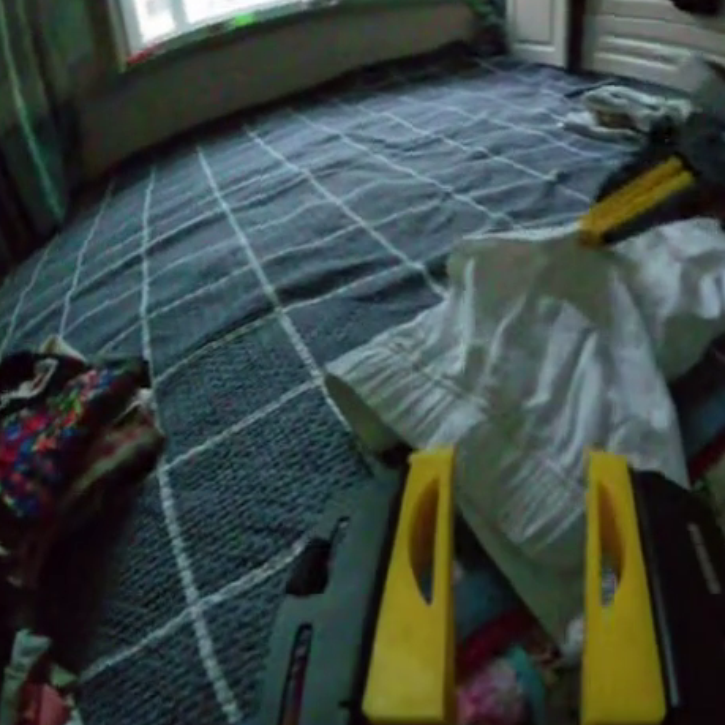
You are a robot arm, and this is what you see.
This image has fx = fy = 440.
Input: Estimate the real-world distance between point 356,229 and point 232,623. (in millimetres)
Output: ~631 mm
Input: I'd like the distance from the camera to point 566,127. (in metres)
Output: ~1.081 m
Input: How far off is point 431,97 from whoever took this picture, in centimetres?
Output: ~158.7 cm
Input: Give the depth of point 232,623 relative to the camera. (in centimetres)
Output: ~31.3 cm
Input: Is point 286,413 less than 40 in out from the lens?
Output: Yes
